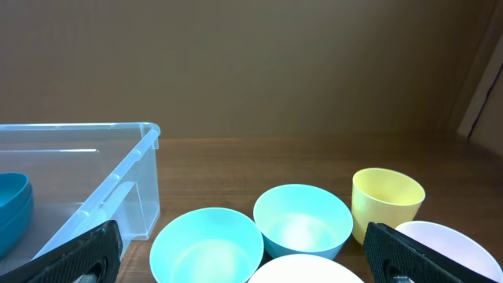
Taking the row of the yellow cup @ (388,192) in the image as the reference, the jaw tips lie below it.
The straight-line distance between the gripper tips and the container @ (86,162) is 34.8 centimeters.
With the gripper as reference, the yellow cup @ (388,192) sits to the right.
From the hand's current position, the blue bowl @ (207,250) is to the left.
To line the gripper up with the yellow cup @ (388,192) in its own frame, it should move 18.4 centimeters right and 13.2 centimeters down.
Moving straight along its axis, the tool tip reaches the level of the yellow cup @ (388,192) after 20.8 centimeters.
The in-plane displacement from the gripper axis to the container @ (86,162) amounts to 23.1 centimeters left and 10.5 centimeters down.
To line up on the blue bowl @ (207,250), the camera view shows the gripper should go down.
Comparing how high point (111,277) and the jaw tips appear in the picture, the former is lower.
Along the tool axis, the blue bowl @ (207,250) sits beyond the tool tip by 16.0 centimeters.
